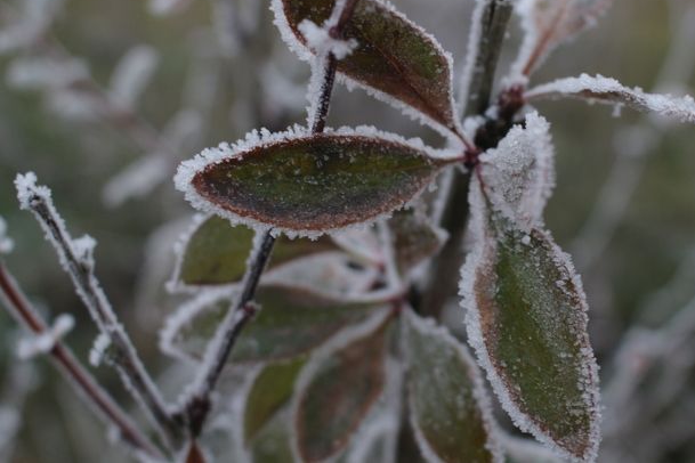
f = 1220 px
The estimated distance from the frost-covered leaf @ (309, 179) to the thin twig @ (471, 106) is 1.1 inches.
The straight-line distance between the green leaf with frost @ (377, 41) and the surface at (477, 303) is 1.2 inches.
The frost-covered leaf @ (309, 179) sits 4.9 inches from the camera.
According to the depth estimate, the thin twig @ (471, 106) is 5.8 inches from the camera.
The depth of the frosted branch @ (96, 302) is 5.4 inches.
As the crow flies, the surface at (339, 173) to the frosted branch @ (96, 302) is 1.3 inches.
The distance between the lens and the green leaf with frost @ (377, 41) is 5.1 inches.
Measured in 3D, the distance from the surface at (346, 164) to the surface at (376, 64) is 0.5 inches.
